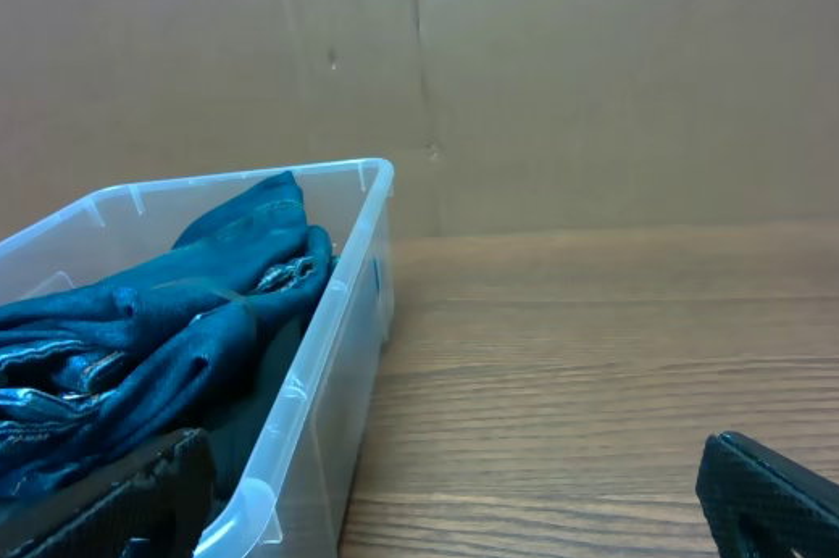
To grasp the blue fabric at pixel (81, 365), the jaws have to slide left.
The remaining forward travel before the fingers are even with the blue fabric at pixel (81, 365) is 11.1 cm.
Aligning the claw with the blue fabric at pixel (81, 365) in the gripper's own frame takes 16.0 cm left and 5.9 cm down.
